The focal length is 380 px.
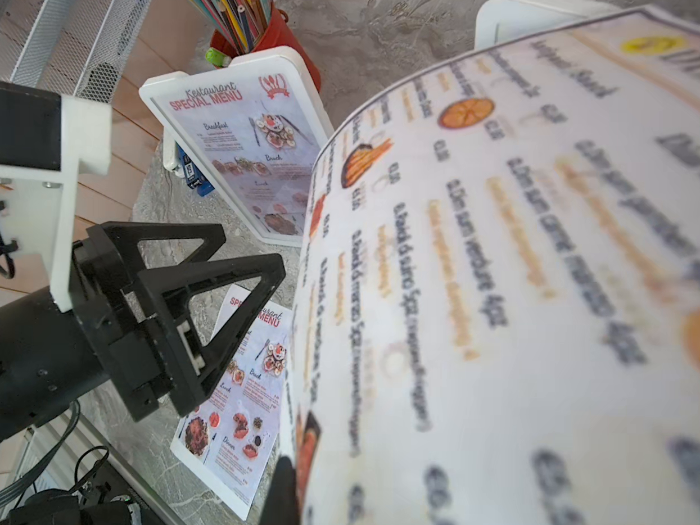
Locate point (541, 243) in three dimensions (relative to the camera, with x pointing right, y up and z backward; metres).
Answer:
(0.032, 0.003, -0.070)

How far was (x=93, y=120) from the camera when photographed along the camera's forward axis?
150 millimetres

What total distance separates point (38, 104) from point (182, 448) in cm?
42.6

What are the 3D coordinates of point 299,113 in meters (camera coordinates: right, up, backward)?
(-0.038, 0.100, -0.268)

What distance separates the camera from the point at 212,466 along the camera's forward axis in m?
0.426

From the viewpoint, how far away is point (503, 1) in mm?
183

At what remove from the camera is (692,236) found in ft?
0.204

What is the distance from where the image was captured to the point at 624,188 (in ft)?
0.233

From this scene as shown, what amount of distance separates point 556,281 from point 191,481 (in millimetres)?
498

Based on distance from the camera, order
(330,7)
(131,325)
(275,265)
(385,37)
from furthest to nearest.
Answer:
(330,7)
(385,37)
(275,265)
(131,325)

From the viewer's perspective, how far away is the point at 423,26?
1.518 feet

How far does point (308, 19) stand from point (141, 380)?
552 mm

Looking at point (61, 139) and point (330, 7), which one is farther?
point (330, 7)

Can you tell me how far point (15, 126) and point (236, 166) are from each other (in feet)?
0.717

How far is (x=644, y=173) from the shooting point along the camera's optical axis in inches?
2.83

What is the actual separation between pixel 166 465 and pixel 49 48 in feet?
1.776

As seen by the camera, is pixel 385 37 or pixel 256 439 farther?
pixel 385 37

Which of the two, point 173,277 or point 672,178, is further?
point 173,277

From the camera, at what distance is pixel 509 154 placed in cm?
8.7

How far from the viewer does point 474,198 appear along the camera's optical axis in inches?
3.27

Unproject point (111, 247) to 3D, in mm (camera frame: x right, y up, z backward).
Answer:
(-120, 7, -175)

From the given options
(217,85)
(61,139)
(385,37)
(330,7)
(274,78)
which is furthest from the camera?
(330,7)

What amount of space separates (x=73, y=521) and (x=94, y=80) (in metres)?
0.501
